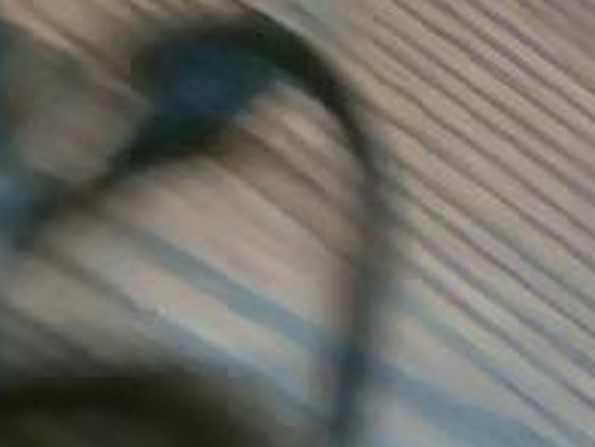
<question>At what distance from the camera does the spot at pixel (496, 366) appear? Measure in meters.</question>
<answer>about 0.154 meters</answer>
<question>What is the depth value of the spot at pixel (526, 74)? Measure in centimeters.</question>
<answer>about 17.2 centimeters</answer>
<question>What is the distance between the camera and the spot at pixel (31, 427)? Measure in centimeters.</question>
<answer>about 13.9 centimeters</answer>
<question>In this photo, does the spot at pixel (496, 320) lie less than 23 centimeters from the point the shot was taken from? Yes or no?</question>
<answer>yes</answer>
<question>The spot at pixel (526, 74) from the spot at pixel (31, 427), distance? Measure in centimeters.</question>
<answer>about 9.8 centimeters</answer>
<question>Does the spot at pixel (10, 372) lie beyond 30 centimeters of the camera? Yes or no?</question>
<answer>no</answer>
